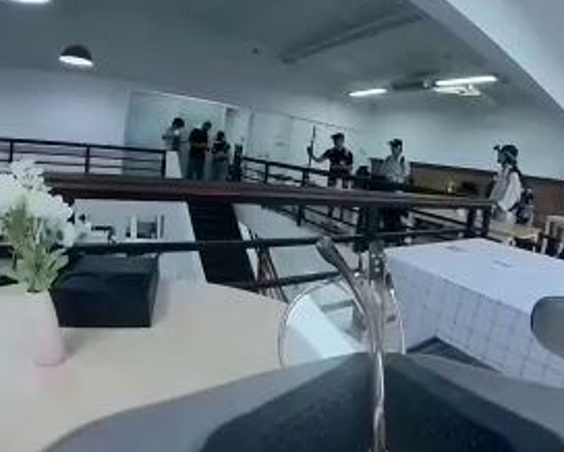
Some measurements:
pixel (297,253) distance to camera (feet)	13.7
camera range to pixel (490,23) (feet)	4.8
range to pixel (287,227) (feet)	15.0
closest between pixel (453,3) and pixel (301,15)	pixel (453,3)
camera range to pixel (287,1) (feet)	12.0
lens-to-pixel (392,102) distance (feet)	18.9
